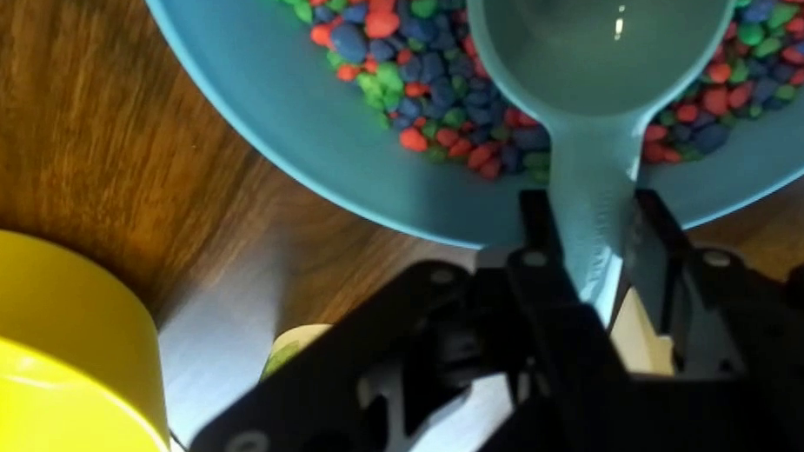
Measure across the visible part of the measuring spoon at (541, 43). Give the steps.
True size ≈ 5.3 cm
Endpoints: (467, 13), (676, 98)
Size in the image = √((676 − 467)² + (98 − 13)²) = 226 px
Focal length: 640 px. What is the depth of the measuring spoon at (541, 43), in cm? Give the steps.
Depth = focal length × true size ÷ size in the image = 640 × 5.3 ÷ 226 = 15.0 cm
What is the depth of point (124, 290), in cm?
28.7
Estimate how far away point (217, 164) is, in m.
0.25
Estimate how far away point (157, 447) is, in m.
0.26
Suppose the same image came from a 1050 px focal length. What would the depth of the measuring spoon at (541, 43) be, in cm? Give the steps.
Depth = focal length × true size ÷ size in the image = 1050 × 5.3 ÷ 226 = 24.6 cm
